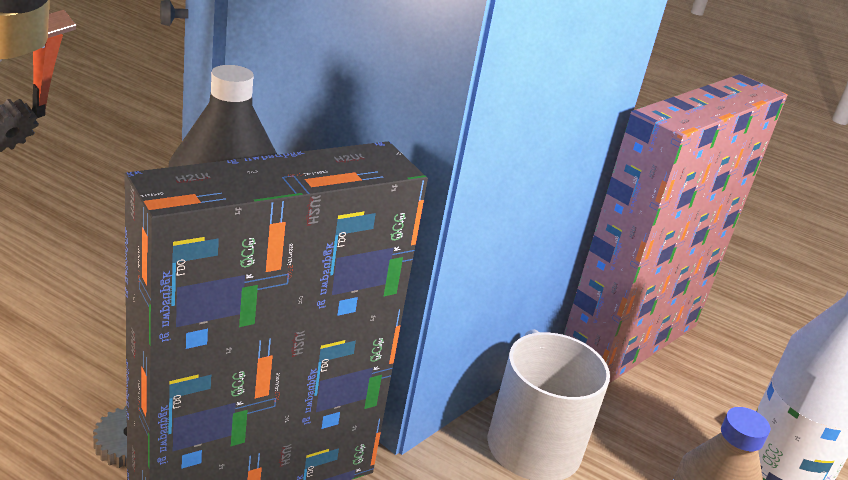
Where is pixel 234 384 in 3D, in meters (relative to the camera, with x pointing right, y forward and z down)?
(-0.133, 0.662, 0.101)

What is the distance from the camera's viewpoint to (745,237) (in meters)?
1.265

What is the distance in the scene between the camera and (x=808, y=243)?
1279 millimetres

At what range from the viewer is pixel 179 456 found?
26.48 inches

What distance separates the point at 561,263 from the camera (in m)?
0.891

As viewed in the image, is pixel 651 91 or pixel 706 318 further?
pixel 651 91

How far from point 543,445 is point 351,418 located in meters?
0.171

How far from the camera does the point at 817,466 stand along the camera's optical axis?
0.736 meters

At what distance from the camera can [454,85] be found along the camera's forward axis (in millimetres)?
649

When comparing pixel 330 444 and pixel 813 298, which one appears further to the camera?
pixel 813 298

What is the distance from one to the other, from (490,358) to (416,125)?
27.6 centimetres

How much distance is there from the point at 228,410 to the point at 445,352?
0.201m

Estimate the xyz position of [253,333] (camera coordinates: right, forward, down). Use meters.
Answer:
(-0.116, 0.645, 0.064)

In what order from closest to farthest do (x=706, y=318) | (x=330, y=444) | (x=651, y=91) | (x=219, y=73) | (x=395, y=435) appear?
(x=219, y=73), (x=330, y=444), (x=395, y=435), (x=706, y=318), (x=651, y=91)

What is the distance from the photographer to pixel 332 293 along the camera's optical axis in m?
0.663

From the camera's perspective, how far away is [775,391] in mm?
742

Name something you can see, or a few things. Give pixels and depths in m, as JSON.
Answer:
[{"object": "box", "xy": [670, 217], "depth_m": 0.856}]

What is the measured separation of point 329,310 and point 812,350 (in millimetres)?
362
